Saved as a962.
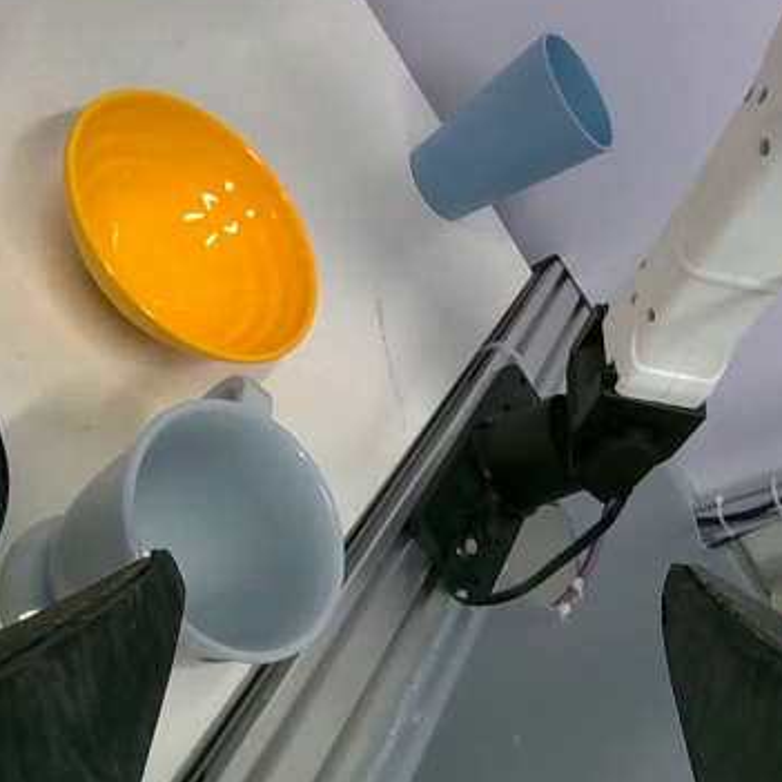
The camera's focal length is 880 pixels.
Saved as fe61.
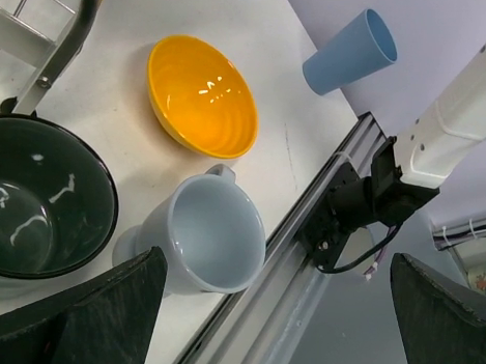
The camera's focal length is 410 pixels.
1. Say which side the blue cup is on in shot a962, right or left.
right
